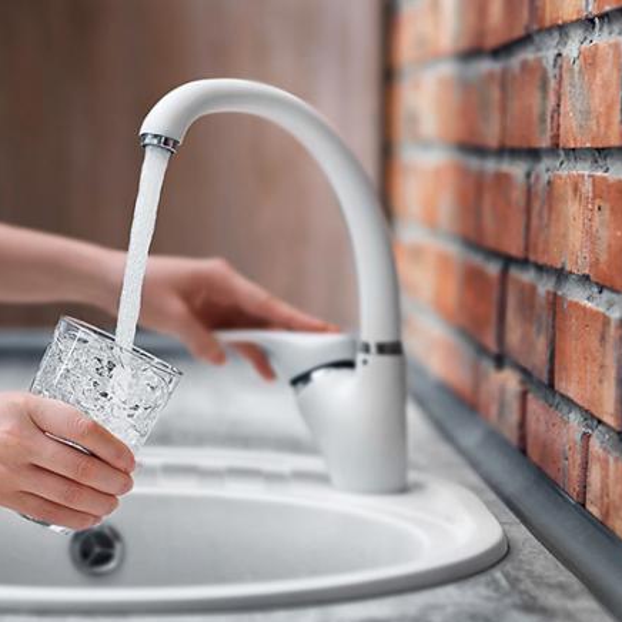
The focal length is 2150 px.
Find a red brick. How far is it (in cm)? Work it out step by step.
Pixel: (589, 357)
Edge pixels: (572, 298), (607, 422)
Apparent size = √((607 − 572)² + (422 − 298)²) = 129 px
Actual size ≈ 7.8 cm
Distance from the camera = focal length × actual size ÷ apparent size = 2150 × 7.8 ÷ 129 = 130.0 cm
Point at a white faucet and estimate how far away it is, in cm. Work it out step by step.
Pixel: (323, 361)
Edge pixels: (246, 82), (397, 490)
Apparent size = √((397 − 246)² + (490 − 82)²) = 435 px
Actual size ≈ 29.4 cm
Distance from the camera = focal length × actual size ÷ apparent size = 2150 × 29.4 ÷ 435 = 145.3 cm
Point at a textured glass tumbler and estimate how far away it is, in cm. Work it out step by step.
Pixel: (103, 383)
Edge pixels: (52, 343), (157, 420)
Apparent size = √((157 − 52)² + (420 − 343)²) = 130 px
Actual size ≈ 7.6 cm
Distance from the camera = focal length × actual size ÷ apparent size = 2150 × 7.6 ÷ 130 = 125.7 cm
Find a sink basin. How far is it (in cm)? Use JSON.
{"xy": [121, 562], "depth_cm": 155.5}
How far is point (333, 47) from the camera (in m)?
2.114
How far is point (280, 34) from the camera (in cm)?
211.8
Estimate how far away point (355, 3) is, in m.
2.108
